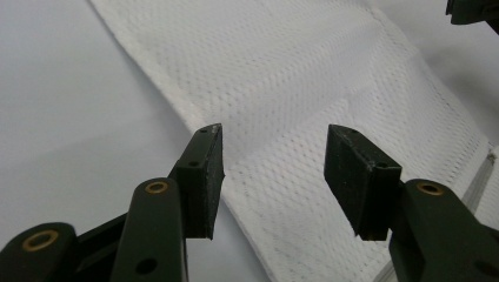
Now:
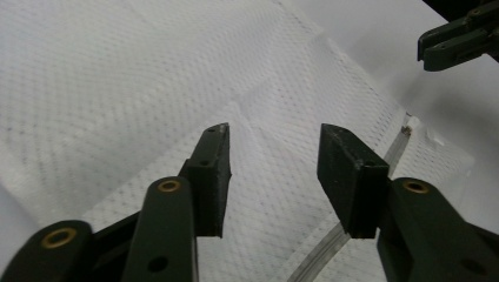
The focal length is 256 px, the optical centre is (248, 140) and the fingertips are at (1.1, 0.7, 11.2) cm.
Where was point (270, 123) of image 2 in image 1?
[370, 125]
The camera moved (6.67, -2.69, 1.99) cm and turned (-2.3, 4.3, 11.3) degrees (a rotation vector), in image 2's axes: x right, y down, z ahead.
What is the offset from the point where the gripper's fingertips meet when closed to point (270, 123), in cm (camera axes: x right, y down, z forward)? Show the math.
Same point in image 1: (370, 125)
Lens distortion: small
With the camera's turn undone = (370, 125) rotated by (2.3, -4.3, -11.3) degrees = (342, 94)
Shift in x = 342 - 270 = 72 px
Pixels from centre = 342 - 248 = 94 px
Depth = (focal length · move right - pixels from centre · move ahead) / shift = (256 · 6.67 - 94 · 1.99) / 72 = (1707.52 - 187.06) / 72 = 1520.46 / 72 = 21.1 cm
Right of the camera = (x - centre x) · depth / focal length = (270 - 248) · 21.1 / 256 = 1.8 cm
Down from the camera = (y - centre y) · depth / focal length = (123 - 140) · 21.1 / 256 = -1.4 cm
From the fingertips = (right, down, depth) - fingertips = (1.8, -1.4, 21.1) - (1.1, 0.7, 11.2) = (0.7, -2.1, 9.9) cm
Between the fingers? no
